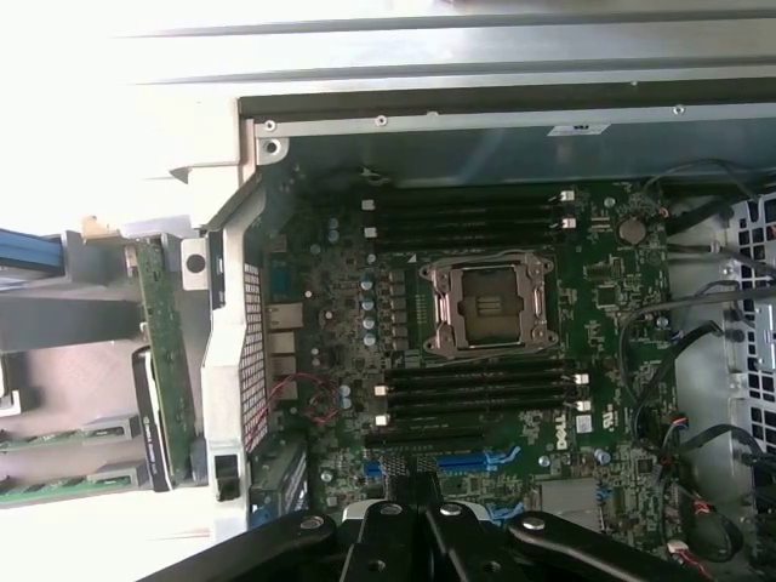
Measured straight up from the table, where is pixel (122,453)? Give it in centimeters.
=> 0.0
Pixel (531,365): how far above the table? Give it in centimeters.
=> 1.7
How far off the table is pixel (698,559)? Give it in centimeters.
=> 1.6
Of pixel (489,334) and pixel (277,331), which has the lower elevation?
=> pixel (489,334)
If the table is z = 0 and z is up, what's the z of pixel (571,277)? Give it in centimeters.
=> 1.7
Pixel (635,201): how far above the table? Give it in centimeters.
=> 1.9
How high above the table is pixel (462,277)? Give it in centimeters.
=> 2.0
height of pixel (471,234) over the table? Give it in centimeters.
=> 2.0
